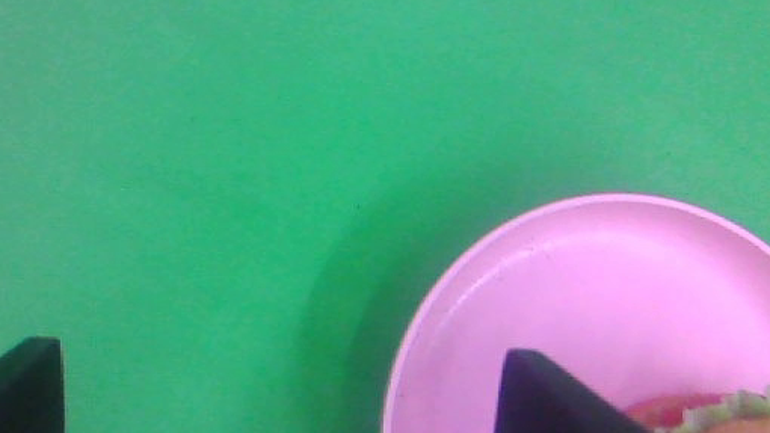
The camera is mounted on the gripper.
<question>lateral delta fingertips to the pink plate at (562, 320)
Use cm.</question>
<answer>It's 12 cm right.</answer>
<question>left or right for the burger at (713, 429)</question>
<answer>I'd say right.</answer>
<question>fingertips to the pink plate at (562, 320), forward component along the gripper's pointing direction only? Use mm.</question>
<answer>Approx. 175 mm.</answer>
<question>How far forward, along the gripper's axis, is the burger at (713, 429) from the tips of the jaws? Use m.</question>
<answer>Roughly 0.11 m ahead of the tips.</answer>
